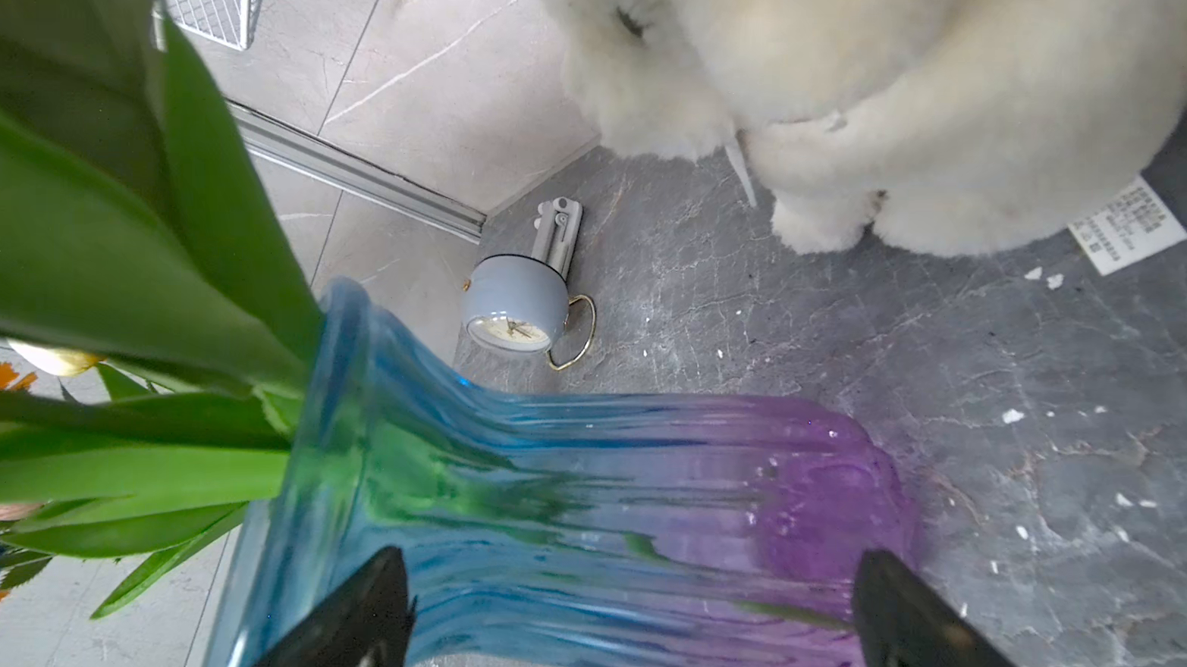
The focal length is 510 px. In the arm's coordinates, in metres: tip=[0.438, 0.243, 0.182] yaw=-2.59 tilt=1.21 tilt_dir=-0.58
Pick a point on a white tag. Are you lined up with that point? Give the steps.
White tag: pixel (1129, 226)
Spot straight below the gripper: (979, 593)
Gap right in the picture ≈ 0.085 m
Gap up in the picture ≈ 0.106 m
Picture right, in the arm's axes = (cos(yaw), sin(yaw)) = (cos(-2.59), sin(-2.59)) = (-0.852, -0.524)
Picture up, in the arm's axes = (-sin(yaw), cos(yaw)) = (0.524, -0.852)
Move = gap right * picture right + gap up * picture up = 0.085 * (-0.852, -0.524) + 0.106 * (0.524, -0.852) = (-0.017, -0.135) m
New position = tip + move = (0.438, 0.243) + (-0.017, -0.135) = (0.421, 0.108) m
Length of the move = sqrt((-0.017)^2 + (-0.135)^2) = 0.136 m
Lined up (within 0.02 m)? 0.136 >= 0.02, so no
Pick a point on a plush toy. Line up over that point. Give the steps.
Plush toy: pixel (845, 22)
Spot straight below the gripper: (979, 593)
Gap right in the picture ≈ 0.061 m (measured in the arm's xy plane; from this camera angle, the point appears left of the landing spot)
Gap up in the picture ≈ 0.086 m
Picture right, in the arm's axes = (cos(yaw), sin(yaw)) = (cos(-2.59), sin(-2.59)) = (-0.852, -0.524)
Picture up, in the arm's axes = (-sin(yaw), cos(yaw)) = (0.524, -0.852)
Move = gap right * picture right + gap up * picture up = 0.061 * (-0.852, -0.524) + 0.086 * (0.524, -0.852) = (-0.007, -0.105) m
New position = tip + move = (0.438, 0.243) + (-0.007, -0.105) = (0.431, 0.138) m
Length of the move = sqrt((-0.007)^2 + (-0.105)^2) = 0.105 m
Lined up before the move (within 0.02 m)? 0.105 >= 0.02, so no
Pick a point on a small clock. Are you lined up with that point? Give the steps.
Small clock: pixel (510, 329)
Spot straight below the gripper: (979, 593)
Gap right in the picture ≈ -0.277 m
Gap up in the picture ≈ 0.180 m
Picture right, in the arm's axes = (cos(yaw), sin(yaw)) = (cos(-2.59), sin(-2.59)) = (-0.852, -0.524)
Picture up, in the arm's axes = (-sin(yaw), cos(yaw)) = (0.524, -0.852)
Move = gap right * picture right + gap up * picture up = -0.277 * (-0.852, -0.524) + 0.180 * (0.524, -0.852) = (0.330, -0.008) m
New position = tip + move = (0.438, 0.243) + (0.330, -0.008) = (0.768, 0.235) m
Length of the move = sqrt(0.330^2 + (-0.008)^2) = 0.330 m
Lined up (within 0.02 m)? 0.330 >= 0.02, so no
